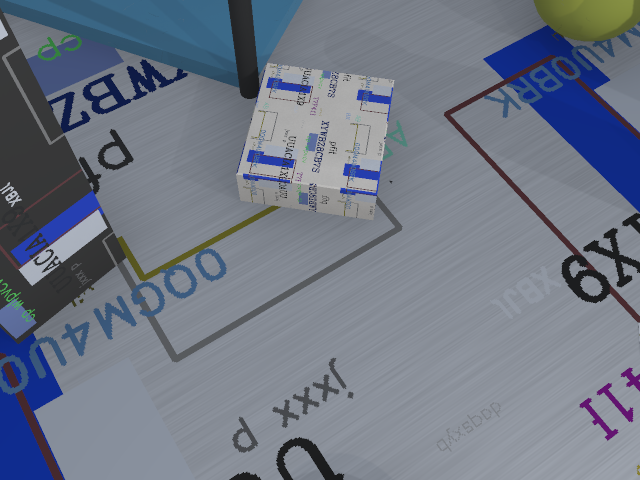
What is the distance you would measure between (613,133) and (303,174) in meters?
0.199

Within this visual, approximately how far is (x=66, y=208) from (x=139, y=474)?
5.06 inches

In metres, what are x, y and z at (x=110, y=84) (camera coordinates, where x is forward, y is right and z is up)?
(0.440, -0.133, 0.099)

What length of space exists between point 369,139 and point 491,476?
18.6cm

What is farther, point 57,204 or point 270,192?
point 270,192

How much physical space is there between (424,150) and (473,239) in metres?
0.065

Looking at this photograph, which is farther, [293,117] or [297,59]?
[297,59]

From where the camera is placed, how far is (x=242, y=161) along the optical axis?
0.378 metres

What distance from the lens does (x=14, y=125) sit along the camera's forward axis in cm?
26.1

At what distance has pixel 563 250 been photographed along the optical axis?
386 millimetres

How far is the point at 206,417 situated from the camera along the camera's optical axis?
1.111 feet

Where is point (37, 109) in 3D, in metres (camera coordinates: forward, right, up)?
(0.265, -0.108, 0.050)

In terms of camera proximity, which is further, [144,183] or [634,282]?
[144,183]

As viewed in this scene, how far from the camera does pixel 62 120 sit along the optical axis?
42.6 centimetres

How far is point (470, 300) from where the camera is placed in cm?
37.1

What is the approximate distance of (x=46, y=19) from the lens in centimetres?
45.8

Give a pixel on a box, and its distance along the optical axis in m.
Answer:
(316,141), 0.385 m

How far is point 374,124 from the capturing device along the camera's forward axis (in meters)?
0.392
